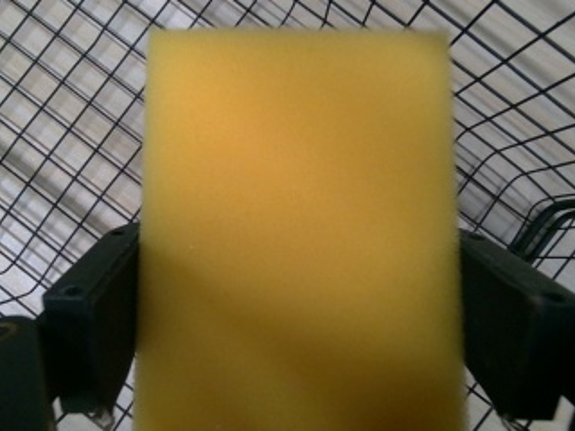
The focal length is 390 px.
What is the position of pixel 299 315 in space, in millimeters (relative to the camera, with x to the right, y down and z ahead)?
(2, 20, 78)

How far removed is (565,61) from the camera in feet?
0.51

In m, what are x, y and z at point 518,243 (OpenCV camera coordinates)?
(0.086, 0.010, 0.154)

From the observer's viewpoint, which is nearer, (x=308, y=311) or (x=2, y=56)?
(x=308, y=311)

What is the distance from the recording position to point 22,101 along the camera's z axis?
0.454 feet

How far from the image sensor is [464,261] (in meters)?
0.08

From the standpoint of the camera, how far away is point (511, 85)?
15.5 cm

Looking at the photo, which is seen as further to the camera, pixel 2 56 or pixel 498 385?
pixel 2 56

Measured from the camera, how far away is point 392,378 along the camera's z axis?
0.260 ft

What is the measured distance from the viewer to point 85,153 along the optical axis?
0.14 m

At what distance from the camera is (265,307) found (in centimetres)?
7.7

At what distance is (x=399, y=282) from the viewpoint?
0.08m

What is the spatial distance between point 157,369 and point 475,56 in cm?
15.4

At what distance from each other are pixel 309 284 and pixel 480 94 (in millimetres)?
118

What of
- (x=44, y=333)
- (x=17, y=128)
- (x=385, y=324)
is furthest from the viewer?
(x=17, y=128)

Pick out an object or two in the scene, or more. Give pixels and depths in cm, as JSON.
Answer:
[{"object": "sponge", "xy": [302, 234], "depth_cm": 7.9}]

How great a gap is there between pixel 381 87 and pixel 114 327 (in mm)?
70
